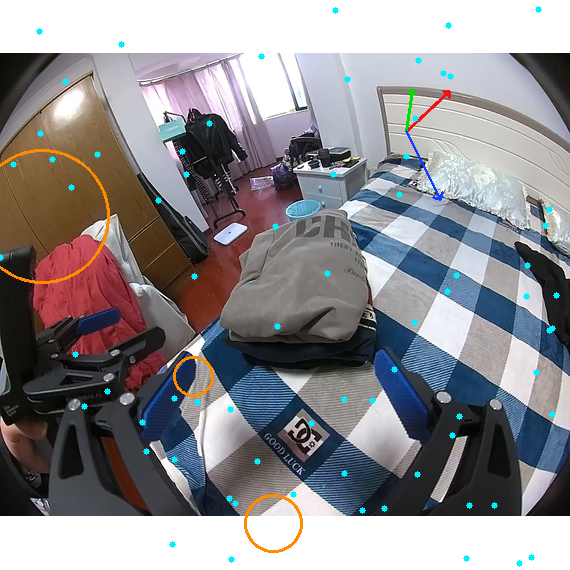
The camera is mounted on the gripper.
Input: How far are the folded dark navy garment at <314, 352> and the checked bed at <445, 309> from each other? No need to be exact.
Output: 0.4m.
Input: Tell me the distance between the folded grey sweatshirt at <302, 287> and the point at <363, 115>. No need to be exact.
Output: 1.7m.
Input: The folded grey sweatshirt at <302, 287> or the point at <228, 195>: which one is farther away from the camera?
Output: The point at <228, 195>.
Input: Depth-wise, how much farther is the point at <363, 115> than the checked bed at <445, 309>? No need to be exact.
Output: 0.7m.
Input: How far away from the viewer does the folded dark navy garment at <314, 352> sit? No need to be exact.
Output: 0.4m.
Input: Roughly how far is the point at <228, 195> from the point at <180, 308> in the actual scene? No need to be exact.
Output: 1.4m.
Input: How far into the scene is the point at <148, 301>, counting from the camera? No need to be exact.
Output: 0.9m.
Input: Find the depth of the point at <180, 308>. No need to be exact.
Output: 1.6m.
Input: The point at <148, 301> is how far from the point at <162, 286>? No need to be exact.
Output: 0.8m.
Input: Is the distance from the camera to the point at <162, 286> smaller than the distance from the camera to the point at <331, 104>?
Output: No.
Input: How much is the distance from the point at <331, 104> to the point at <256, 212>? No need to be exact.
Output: 1.4m.
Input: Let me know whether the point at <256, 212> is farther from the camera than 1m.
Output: Yes.
